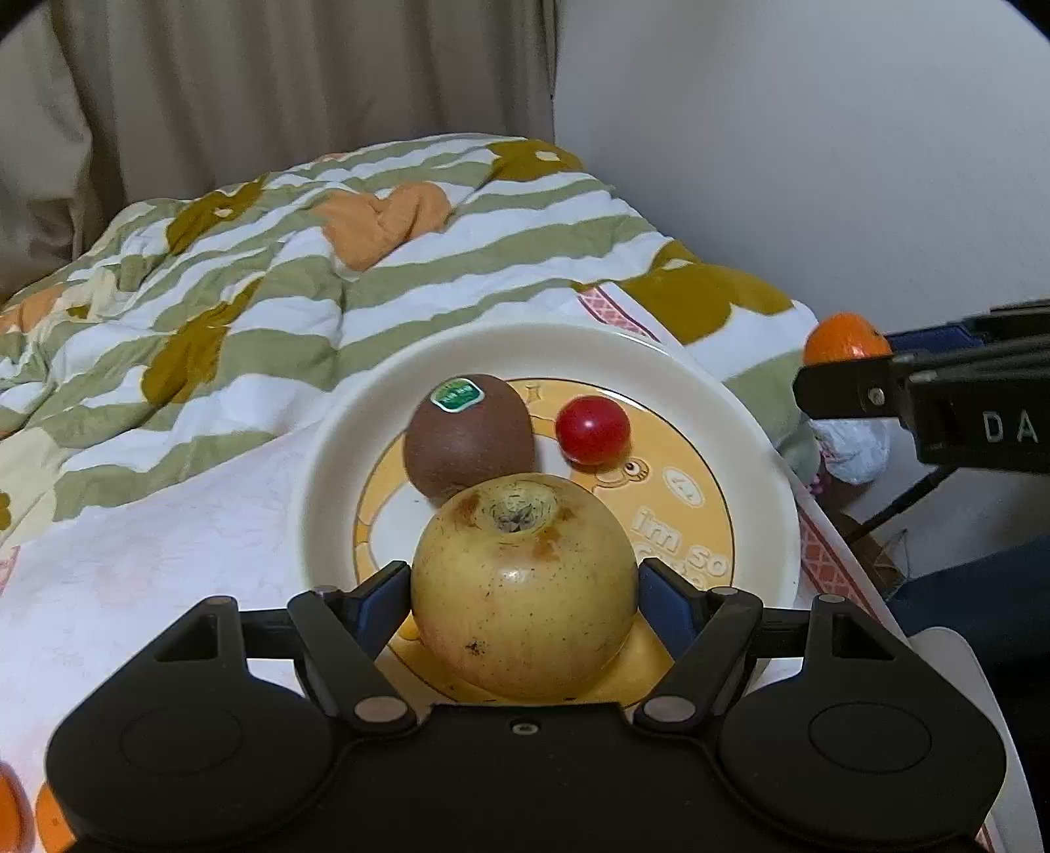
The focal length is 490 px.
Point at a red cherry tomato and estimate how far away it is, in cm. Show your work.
Location: (592, 428)
Endpoints: (555, 430), (629, 430)
Size in the image = 629 − 555 = 74 px
True size ≈ 3.3 cm
Depth = focal length × true size / size in the image = 490 × 3.3 / 74 = 21.9 cm
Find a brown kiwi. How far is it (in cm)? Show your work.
Location: (464, 436)
Endpoints: (404, 455), (528, 412)
Size in the image = √((528 − 404)² + (455 − 412)²) = 131 px
True size ≈ 5.2 cm
Depth = focal length × true size / size in the image = 490 × 5.2 / 131 = 19.5 cm
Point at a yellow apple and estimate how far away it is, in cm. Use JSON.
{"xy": [523, 569], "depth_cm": 11.9}
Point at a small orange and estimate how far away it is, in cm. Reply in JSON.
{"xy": [844, 336], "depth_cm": 13.6}
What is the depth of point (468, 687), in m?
0.162
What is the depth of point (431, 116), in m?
1.038
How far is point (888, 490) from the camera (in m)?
0.633
